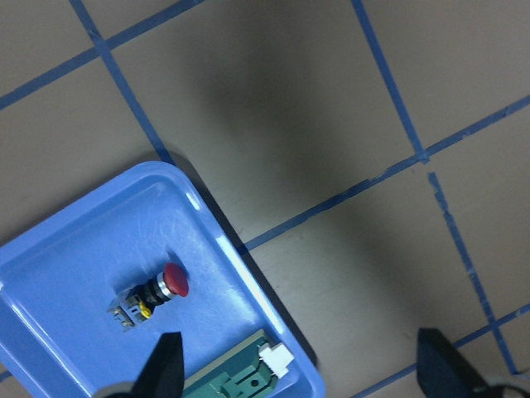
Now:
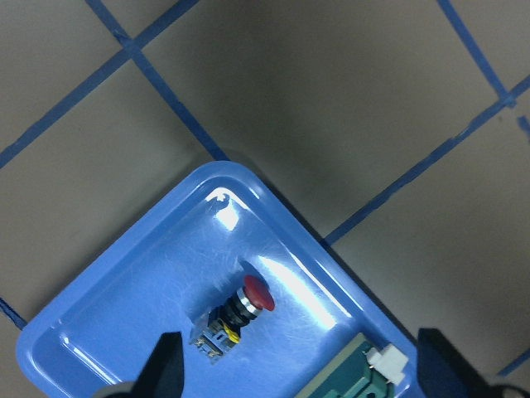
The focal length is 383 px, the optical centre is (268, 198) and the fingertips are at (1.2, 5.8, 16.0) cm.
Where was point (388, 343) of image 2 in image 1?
[280, 342]
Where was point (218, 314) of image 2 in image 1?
[136, 291]
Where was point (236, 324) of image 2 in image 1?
[151, 303]
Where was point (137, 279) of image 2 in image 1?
[72, 248]
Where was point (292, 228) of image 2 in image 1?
[216, 231]
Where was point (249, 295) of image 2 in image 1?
[166, 280]
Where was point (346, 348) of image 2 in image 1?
[246, 340]
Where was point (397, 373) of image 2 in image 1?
[282, 368]
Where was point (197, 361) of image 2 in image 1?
[114, 327]
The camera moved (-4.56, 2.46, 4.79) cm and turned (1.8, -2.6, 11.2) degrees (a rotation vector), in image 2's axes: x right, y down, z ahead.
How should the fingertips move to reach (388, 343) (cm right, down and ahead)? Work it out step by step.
Same point in image 1: (280, 342)
Lens distortion: small
Corrected for the turn = (280, 342) rotated by (-1.8, 2.6, -11.2) degrees = (327, 350)
Disparity in x = 327 − 388 = -61 px
Pixels from centre = 327 − 268 = 59 px
Depth = (focal length × move right − pixels from centre × move ahead) / disparity = (383 × (-4.56) − 59 × 4.79) / (-61) = (-1746.48 − 282.61) / (-61) = -2029.09 / (-61) = 33.3 cm
Right of the camera = (x − centre x) × depth / focal length = (388 − 268) × 33.3 / 383 = 10.4 cm
Down from the camera = (y − centre y) × depth / focal length = (343 − 198) × 33.3 / 383 = 12.6 cm
From the fingertips = (right, down, depth) − fingertips = (10.4, 12.6, 33.3) − (1.2, 5.8, 16.0) = (9.2, 6.8, 17.3) cm
Between the fingers? no
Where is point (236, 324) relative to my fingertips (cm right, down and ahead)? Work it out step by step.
Same point in image 1: (151, 303)
Lens distortion: small
Corrected for the turn = (151, 303) rotated by (-1.8, 2.6, -11.2) degrees = (192, 334)
Disparity in x = 192 − 236 = -44 px
Pixels from centre = 192 − 268 = -76 px
Depth = (focal length × move right − pixels from centre × move ahead) / disparity = (383 × (-4.56) − (-76) × 4.79) / (-44) = (-1746.48 − (-364.04)) / (-44) = -1382.44 / (-44) = 31.4 cm
Right of the camera = (x − centre x) × depth / focal length = (236 − 268) × 31.4 / 383 = -2.6 cm
Down from the camera = (y − centre y) × depth / focal length = (324 − 198) × 31.4 / 383 = 10.3 cm
From the fingertips = (right, down, depth) − fingertips = (-2.6, 10.3, 31.4) − (1.2, 5.8, 16.0) = (-3.8, 4.5, 15.4) cm
Between the fingers? no
